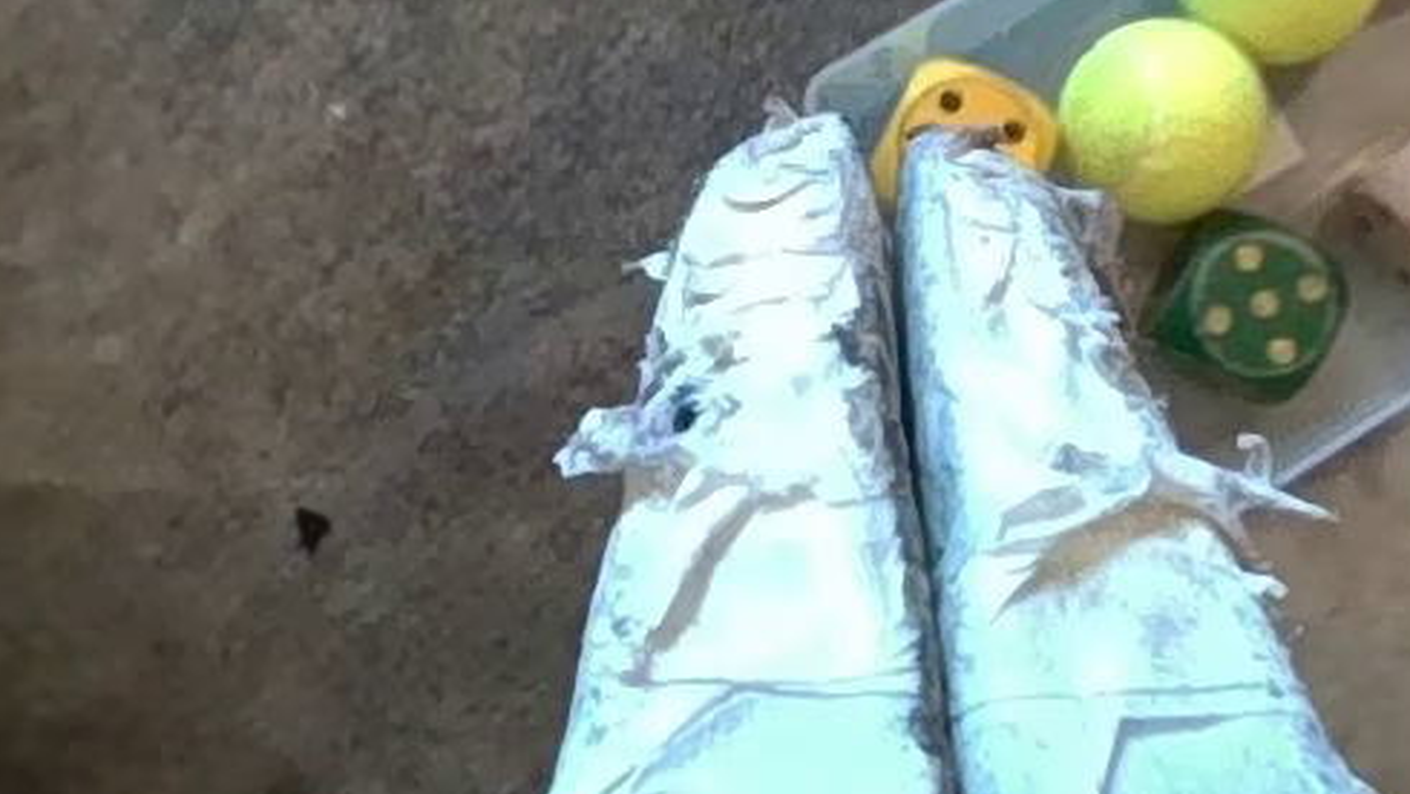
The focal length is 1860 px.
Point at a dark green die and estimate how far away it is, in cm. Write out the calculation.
Pixel: (1244, 323)
Edge pixels: (1175, 269), (1327, 345)
Apparent size = √((1327 - 1175)² + (345 - 269)²) = 170 px
Actual size ≈ 5.3 cm
Distance = focal length × actual size / apparent size = 1860 × 5.3 / 170 = 58.0 cm
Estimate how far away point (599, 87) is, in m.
0.64
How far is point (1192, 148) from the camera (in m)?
0.58
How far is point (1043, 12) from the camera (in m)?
0.62
